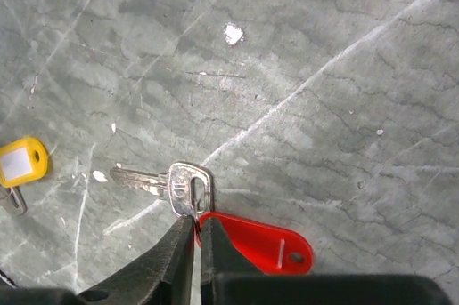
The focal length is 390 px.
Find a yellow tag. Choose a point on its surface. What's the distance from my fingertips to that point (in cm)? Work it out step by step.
Where the fingertips would meet: at (198, 223), depth ≈ 14.9 cm
Yellow tag: at (21, 158), depth ≈ 20.0 cm
Forward = object depth − fingertip depth = 20.0 − 14.9 = 5.1 cm
Right of the fingertips ≈ -9.4 cm
Down from the fingertips ≈ -2.7 cm
Distance = √(forward² + right² + down²) = √(5.1² + (-9.4)² + (-2.7)²) = 11.0 cm
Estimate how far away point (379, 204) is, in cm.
12.5
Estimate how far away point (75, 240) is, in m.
0.212
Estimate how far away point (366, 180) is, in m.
0.124
